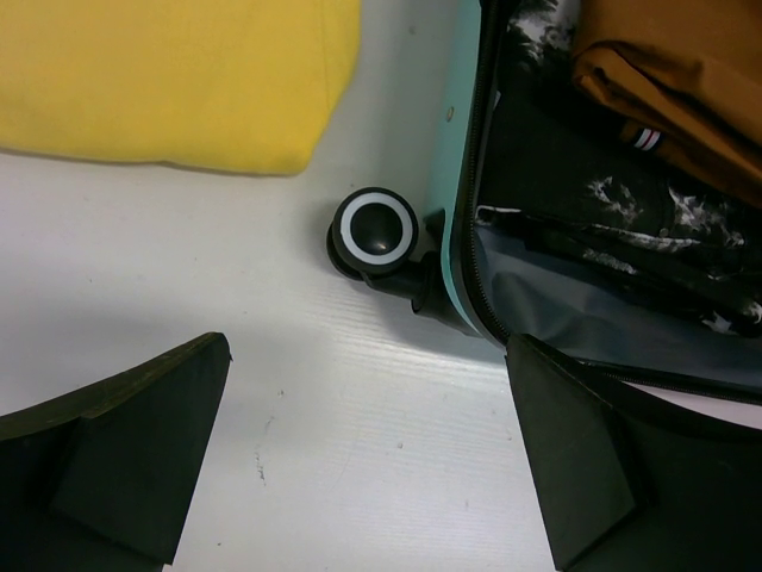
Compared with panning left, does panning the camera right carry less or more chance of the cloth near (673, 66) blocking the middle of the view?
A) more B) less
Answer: A) more
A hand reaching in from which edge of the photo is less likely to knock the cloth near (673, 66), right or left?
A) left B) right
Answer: A) left
